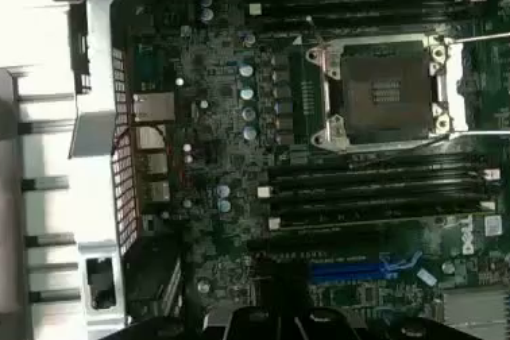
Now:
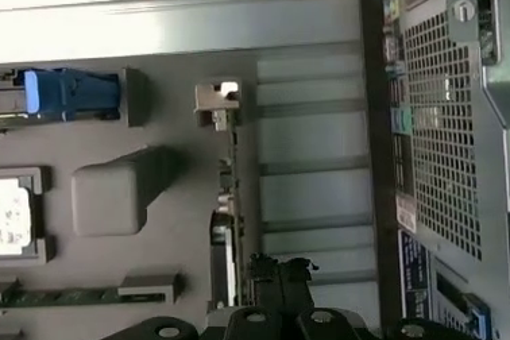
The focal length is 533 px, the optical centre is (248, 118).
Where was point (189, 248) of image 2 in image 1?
out of view
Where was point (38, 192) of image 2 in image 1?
out of view
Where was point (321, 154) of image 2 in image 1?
hidden
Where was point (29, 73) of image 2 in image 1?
out of view
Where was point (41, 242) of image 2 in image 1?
out of view
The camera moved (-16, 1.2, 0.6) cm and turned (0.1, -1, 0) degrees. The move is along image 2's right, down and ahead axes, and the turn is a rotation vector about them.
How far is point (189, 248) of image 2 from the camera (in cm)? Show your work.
Match in image 1: out of view, so can't triangulate
Depth by eye: about 36.4 cm
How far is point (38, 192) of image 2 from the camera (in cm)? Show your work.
Match in image 1: out of view, so can't triangulate
Depth by eye: about 35.2 cm
